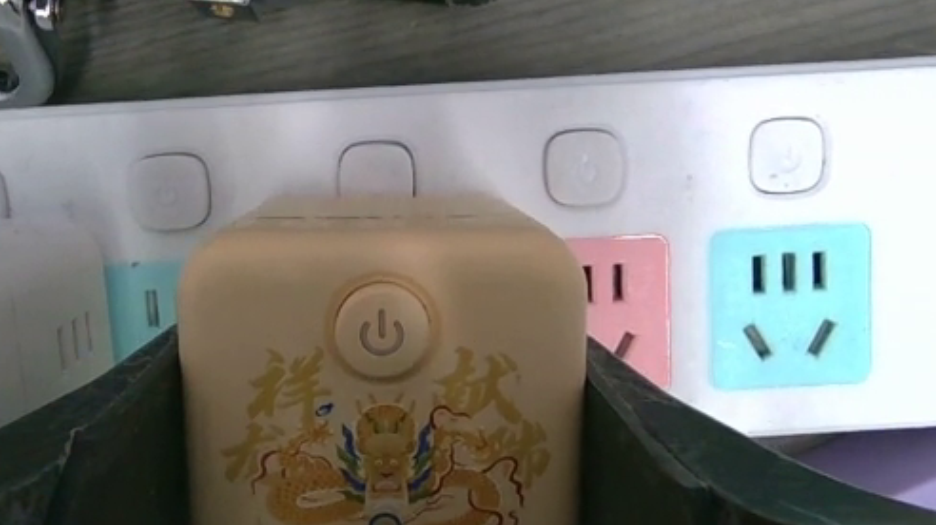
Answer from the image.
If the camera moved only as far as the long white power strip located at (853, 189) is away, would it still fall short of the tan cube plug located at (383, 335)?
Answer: no
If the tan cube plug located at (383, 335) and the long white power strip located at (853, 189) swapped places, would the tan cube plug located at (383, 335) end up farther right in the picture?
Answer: yes
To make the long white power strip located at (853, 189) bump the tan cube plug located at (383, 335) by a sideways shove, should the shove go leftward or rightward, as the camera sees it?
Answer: leftward
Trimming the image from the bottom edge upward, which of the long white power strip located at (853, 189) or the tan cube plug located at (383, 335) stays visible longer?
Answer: the long white power strip
